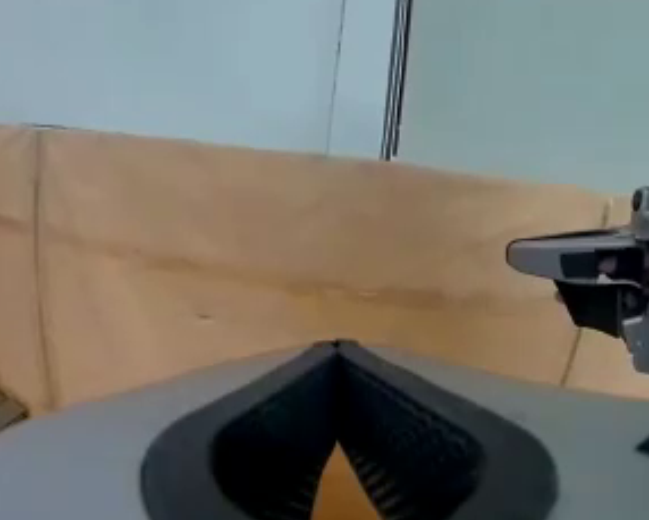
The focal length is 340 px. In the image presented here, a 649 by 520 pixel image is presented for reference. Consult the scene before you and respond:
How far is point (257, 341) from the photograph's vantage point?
68.7cm

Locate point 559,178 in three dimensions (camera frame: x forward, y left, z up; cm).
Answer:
(70.4, -56.0, 17.1)

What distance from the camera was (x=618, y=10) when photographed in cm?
54.1

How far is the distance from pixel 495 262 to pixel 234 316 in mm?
497

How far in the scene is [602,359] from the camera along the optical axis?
1.966ft

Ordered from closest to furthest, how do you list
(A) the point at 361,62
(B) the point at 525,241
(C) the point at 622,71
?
(B) the point at 525,241 < (A) the point at 361,62 < (C) the point at 622,71

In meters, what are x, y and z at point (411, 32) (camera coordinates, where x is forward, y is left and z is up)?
(0.639, -0.199, 0.499)

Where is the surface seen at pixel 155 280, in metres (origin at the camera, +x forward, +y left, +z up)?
(0.680, 0.348, -0.052)

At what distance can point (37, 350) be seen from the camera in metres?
0.78

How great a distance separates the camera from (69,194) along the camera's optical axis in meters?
0.65

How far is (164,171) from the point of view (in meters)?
0.61

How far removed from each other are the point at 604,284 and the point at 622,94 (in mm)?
777

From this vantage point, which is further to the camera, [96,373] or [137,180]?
[96,373]

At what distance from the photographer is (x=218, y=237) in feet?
2.06

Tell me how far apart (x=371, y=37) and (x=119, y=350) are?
85.9cm

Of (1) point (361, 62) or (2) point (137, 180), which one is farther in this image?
(2) point (137, 180)

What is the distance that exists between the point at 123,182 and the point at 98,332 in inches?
14.49

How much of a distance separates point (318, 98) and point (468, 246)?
14.79 inches

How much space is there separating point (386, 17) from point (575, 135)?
21.22 inches

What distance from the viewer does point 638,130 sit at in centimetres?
63.8

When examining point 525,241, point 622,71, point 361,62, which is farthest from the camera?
point 622,71

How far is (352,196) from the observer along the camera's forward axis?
0.57 metres
